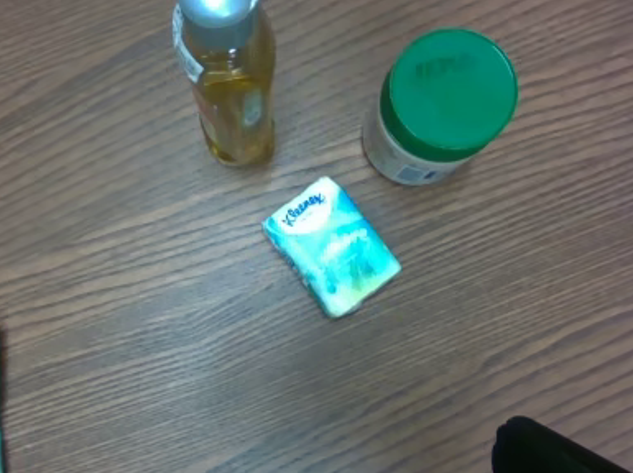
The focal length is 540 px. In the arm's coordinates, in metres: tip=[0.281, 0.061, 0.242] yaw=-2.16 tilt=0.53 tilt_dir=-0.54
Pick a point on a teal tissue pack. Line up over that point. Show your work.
Teal tissue pack: pixel (323, 235)
Spot straight below the gripper: (253, 342)
Offset right in the picture ≈ 0.041 m
Offset up in the picture ≈ 0.067 m
Picture right, in the arm's axes = (cos(yaw), sin(yaw)) = (cos(-2.16), sin(-2.16)) = (-0.556, -0.831)
Picture up, in the arm's axes = (-sin(yaw), cos(yaw)) = (0.831, -0.556)
Move = offset right × picture right + offset up × picture up = 0.041 × (-0.556, -0.831) + 0.067 × (0.831, -0.556) = (0.033, -0.071) m
Goal = tip + move = (0.281, 0.061) + (0.033, -0.071) = (0.314, -0.010) m
Distance to move = √(0.033² + (-0.071)²) = 0.078 m
Lined up to begin with (within 0.02 m)? 0.078 ≥ 0.02, so no
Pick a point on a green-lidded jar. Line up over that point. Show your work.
Green-lidded jar: pixel (444, 110)
Spot straight below the gripper: (253, 342)
Offset right in the picture ≈ 0.097 m
Offset up in the picture ≈ 0.124 m
Picture right, in the arm's axes = (cos(yaw), sin(yaw)) = (cos(-2.16), sin(-2.16)) = (-0.556, -0.831)
Picture up, in the arm's axes = (-sin(yaw), cos(yaw)) = (0.831, -0.556)
Move = offset right × picture right + offset up × picture up = 0.097 × (-0.556, -0.831) + 0.124 × (0.831, -0.556) = (0.049, -0.150) m
Goal = tip + move = (0.281, 0.061) + (0.049, -0.150) = (0.330, -0.089) m
Distance to move = √(0.049² + (-0.150)²) = 0.158 m
Lined up to begin with (within 0.02 m)? 0.158 ≥ 0.02, so no
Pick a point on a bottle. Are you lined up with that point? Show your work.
Bottle: pixel (221, 25)
Spot straight below the gripper: (253, 342)
Offset right in the picture ≈ -0.012 m
Offset up in the picture ≈ 0.131 m
Picture right, in the arm's axes = (cos(yaw), sin(yaw)) = (cos(-2.16), sin(-2.16)) = (-0.556, -0.831)
Picture up, in the arm's axes = (-sin(yaw), cos(yaw)) = (0.831, -0.556)
Move = offset right × picture right + offset up × picture up = -0.012 × (-0.556, -0.831) + 0.131 × (0.831, -0.556) = (0.116, -0.063) m
Goal = tip + move = (0.281, 0.061) + (0.116, -0.063) = (0.397, -0.002) m
Distance to move = √(0.116² + (-0.063)²) = 0.132 m
Lined up (within 0.02 m)? 0.132 ≥ 0.02, so no
